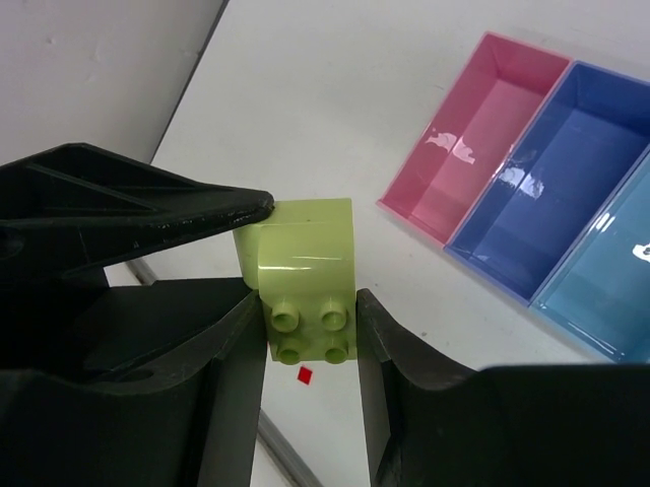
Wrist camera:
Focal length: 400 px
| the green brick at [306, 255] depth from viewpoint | 13.4 centimetres |
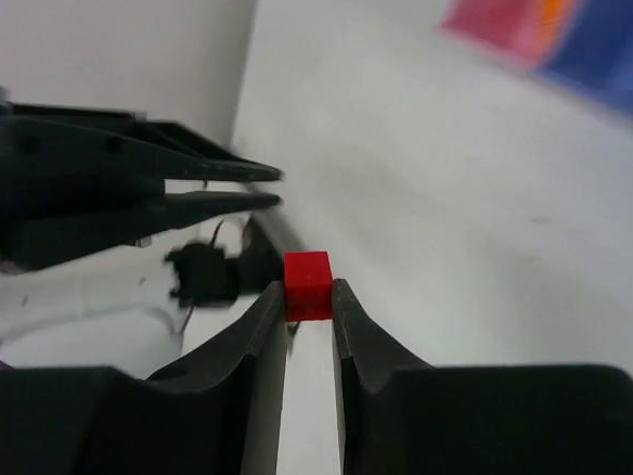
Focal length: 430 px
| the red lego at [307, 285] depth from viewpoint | 14.1 centimetres |
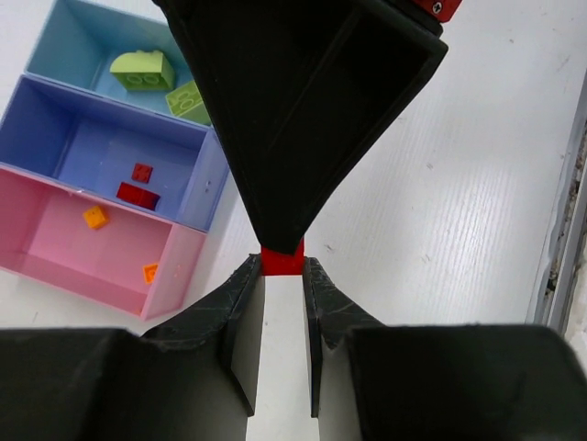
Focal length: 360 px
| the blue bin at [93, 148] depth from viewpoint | 34.5 centimetres |
